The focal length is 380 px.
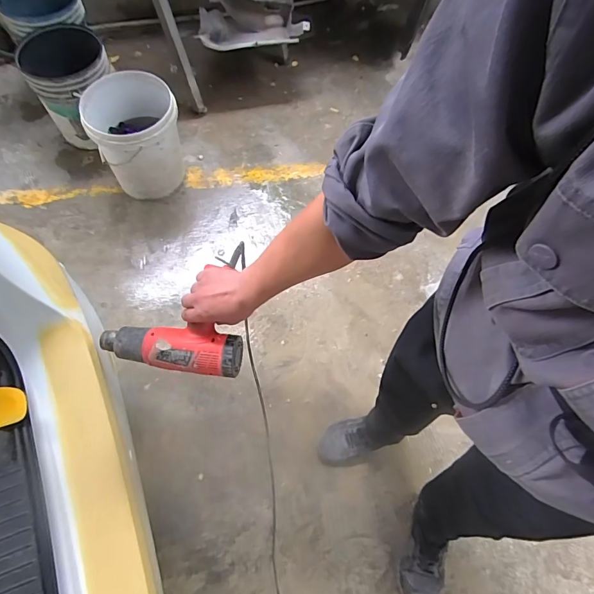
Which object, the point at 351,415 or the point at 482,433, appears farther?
the point at 351,415

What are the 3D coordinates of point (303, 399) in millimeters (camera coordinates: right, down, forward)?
(13, 334, 1295)

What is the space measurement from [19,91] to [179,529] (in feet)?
6.70

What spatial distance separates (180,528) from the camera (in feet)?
3.62

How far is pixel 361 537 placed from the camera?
115.7cm

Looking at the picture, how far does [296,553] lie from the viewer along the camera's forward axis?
1.12 meters

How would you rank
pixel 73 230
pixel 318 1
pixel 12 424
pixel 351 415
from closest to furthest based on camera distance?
pixel 12 424 < pixel 351 415 < pixel 73 230 < pixel 318 1

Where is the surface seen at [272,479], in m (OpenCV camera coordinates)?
(-0.082, 0.547, 1.194)

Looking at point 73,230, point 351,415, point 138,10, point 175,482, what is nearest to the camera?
point 175,482

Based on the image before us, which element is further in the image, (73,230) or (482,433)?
(73,230)

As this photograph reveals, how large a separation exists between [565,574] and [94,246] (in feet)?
6.02

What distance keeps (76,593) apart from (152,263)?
1.08 meters

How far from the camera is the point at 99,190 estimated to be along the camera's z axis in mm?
1532

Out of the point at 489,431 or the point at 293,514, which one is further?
the point at 293,514

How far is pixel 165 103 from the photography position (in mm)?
1386

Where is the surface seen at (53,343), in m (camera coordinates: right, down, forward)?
(-0.433, 0.081, 0.651)

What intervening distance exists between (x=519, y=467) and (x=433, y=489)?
0.74m

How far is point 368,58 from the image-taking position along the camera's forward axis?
2025mm

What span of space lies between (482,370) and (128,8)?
2.54 meters

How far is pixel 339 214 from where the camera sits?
0.35 m

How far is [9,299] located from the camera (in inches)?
23.56

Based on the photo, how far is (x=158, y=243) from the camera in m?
1.48

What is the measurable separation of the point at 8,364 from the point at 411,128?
0.67m
